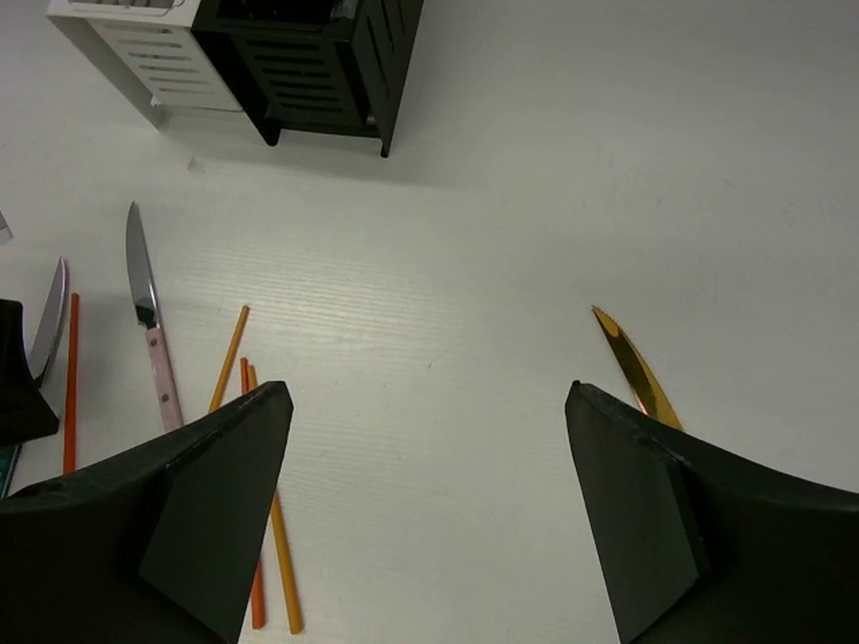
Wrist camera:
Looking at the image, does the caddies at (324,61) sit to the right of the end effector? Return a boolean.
false
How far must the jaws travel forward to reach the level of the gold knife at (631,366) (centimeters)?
13.8 cm
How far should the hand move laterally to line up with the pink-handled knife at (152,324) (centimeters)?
left 21.8 cm
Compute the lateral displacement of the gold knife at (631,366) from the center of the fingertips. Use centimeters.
right 14.4 cm
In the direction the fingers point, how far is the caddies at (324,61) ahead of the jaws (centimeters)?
27.5 cm
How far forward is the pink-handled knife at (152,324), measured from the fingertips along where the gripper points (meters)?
0.189 m
